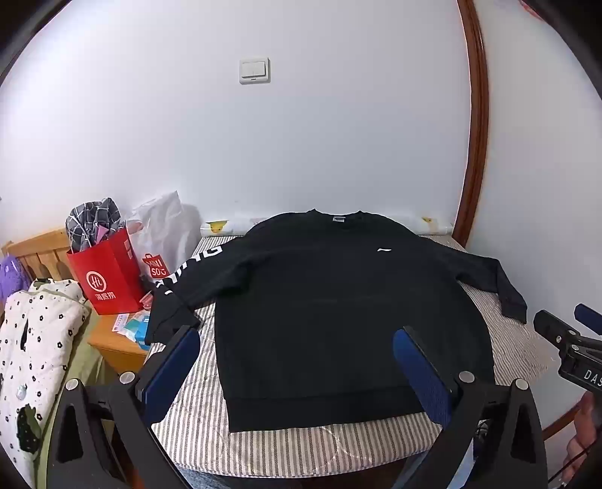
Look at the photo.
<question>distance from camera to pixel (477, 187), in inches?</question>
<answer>It's 25.3 in away.</answer>
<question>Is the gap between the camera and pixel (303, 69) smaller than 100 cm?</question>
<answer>yes</answer>
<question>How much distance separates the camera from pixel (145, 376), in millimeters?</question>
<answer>Roughly 63 mm.</answer>
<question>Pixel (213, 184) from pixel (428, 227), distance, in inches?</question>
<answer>Somewhere around 28.5 in.</answer>
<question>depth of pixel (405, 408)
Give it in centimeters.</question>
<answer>The camera is 25.6 cm from pixel (405, 408).</answer>
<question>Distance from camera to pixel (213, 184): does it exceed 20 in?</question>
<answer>yes</answer>
